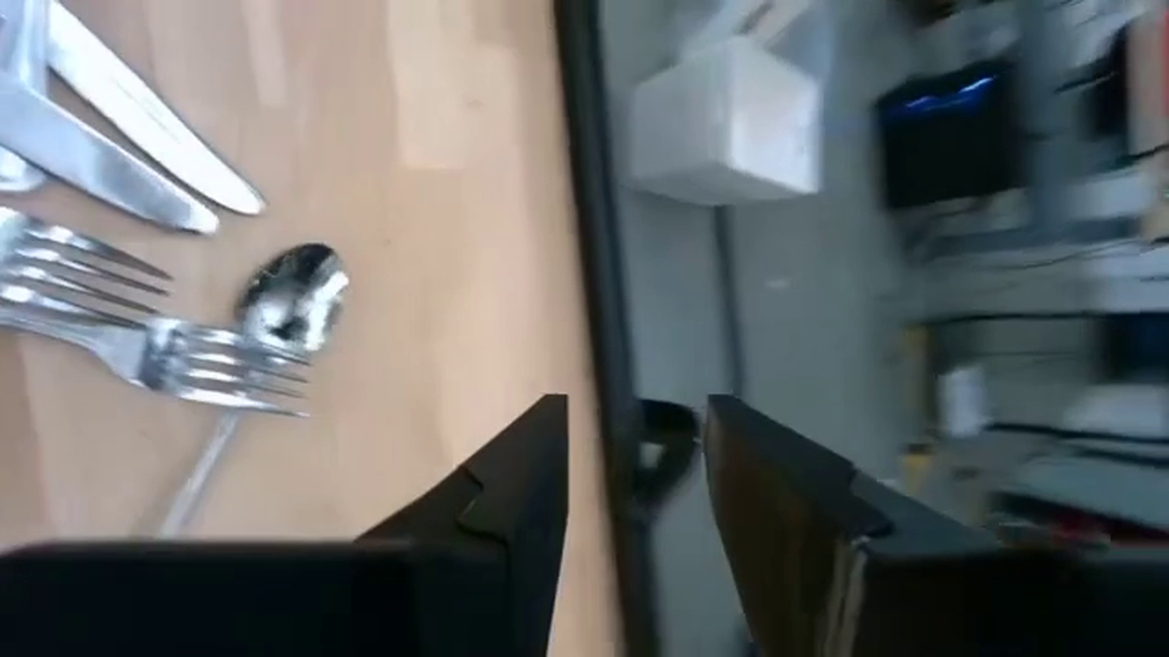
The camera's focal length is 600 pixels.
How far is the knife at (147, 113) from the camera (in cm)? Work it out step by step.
Physical size ≈ 1.7 cm
Edges: (127, 135), (160, 101)
Size in pixels = √((160 - 127)² + (135 - 101)²) = 47 px
Distance = focal length · physical size / size in pixels = 600 · 1.7 / 47 = 21.7 cm
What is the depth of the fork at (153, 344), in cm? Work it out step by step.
Physical size ≈ 2.7 cm
Edges: (144, 388), (160, 317)
Size in pixels = √((160 - 144)² + (388 - 317)²) = 73 px
Distance = focal length · physical size / size in pixels = 600 · 2.7 / 73 = 22.2 cm
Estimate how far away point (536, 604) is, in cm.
7.4
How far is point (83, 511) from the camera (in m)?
0.204
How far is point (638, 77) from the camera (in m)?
1.575
